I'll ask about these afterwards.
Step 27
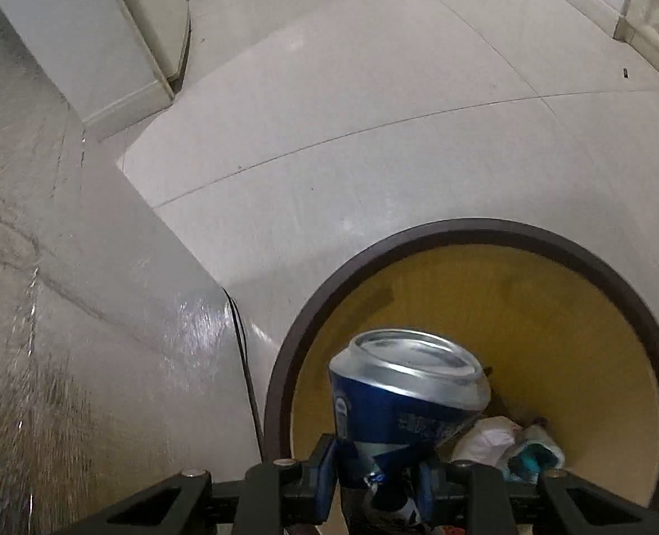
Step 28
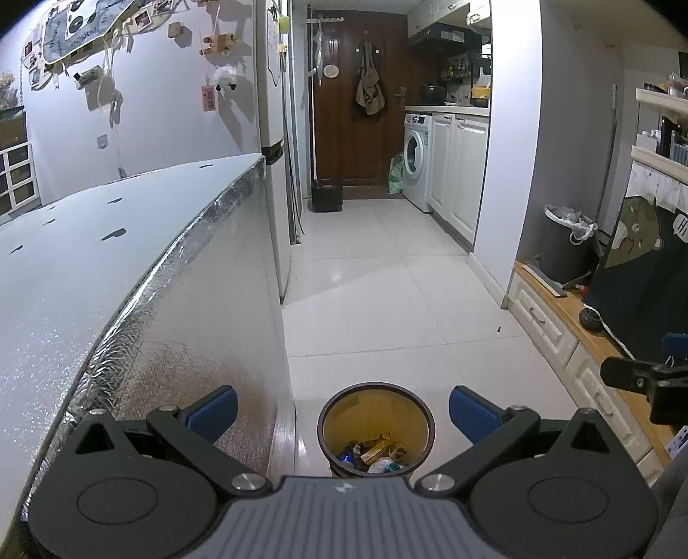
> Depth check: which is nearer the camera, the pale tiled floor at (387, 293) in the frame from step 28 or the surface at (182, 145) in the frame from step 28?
The surface at (182, 145) in the frame from step 28.
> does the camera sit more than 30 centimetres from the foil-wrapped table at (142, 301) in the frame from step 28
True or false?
False.
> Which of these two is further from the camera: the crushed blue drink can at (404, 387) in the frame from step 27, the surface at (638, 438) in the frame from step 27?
The surface at (638, 438) in the frame from step 27.
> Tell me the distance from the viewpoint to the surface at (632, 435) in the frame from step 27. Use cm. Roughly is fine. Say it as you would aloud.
Twenty centimetres.
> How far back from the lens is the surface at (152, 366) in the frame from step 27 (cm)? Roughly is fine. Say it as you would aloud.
Twenty-seven centimetres.
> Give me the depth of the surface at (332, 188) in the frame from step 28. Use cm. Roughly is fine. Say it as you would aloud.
Two hundred forty-four centimetres.
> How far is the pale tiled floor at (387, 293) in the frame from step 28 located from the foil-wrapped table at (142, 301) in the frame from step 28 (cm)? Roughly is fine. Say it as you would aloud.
One hundred forty-three centimetres.
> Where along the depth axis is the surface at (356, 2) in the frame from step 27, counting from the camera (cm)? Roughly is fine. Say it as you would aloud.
Ninety-four centimetres.
